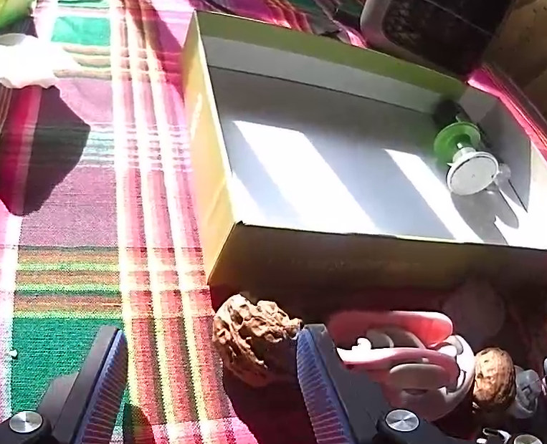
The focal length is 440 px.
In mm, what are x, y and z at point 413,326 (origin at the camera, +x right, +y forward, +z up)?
(48, 143, -35)

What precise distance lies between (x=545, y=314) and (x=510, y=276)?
0.05 m

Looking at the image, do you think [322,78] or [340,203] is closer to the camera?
[340,203]

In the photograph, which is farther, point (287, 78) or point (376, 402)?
point (287, 78)

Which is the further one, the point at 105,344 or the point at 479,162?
the point at 479,162

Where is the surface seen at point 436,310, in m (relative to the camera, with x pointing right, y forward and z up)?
(0.073, 0.186, -0.039)

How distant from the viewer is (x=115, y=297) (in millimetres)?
138

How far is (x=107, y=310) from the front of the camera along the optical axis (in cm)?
13.4

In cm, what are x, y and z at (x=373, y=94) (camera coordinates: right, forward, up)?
(6.7, 27.8, 8.3)

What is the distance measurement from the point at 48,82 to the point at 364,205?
163mm

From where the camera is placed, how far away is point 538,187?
268 mm

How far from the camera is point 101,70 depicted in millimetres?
207

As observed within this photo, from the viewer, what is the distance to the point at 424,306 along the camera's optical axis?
185mm

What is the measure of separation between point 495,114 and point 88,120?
28.6 centimetres

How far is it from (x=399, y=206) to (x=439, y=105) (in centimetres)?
11.9

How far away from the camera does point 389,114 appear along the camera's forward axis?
277 millimetres

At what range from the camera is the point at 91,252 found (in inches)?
5.68

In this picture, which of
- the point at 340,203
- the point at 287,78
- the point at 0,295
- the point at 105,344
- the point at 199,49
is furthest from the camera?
the point at 287,78

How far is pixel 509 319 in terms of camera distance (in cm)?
20.6

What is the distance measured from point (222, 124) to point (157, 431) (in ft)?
0.47

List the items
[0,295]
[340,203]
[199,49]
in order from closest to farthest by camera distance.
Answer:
[0,295], [199,49], [340,203]

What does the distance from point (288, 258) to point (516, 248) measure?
0.362 feet

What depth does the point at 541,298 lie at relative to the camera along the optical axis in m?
0.23
